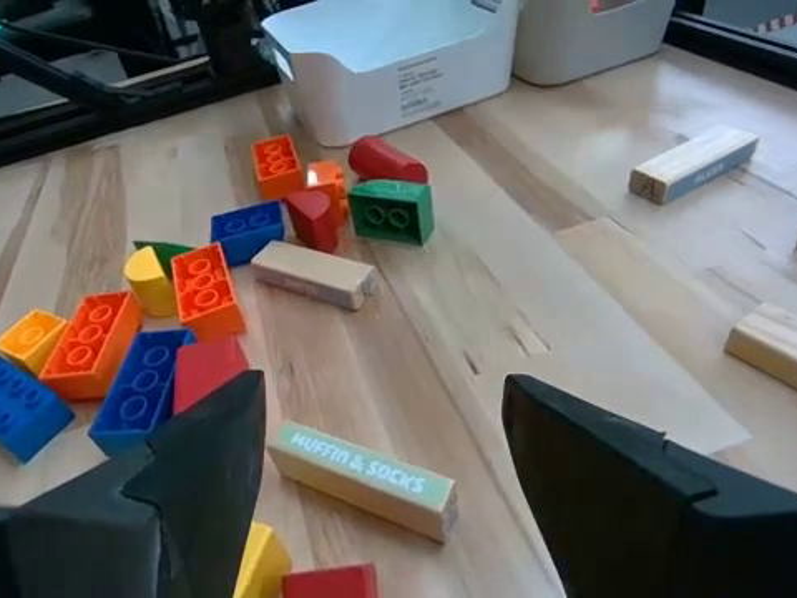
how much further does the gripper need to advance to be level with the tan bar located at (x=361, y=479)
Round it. Approx. 3 in
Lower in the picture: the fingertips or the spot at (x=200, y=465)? The spot at (x=200, y=465)
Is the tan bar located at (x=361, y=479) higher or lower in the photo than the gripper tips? Lower
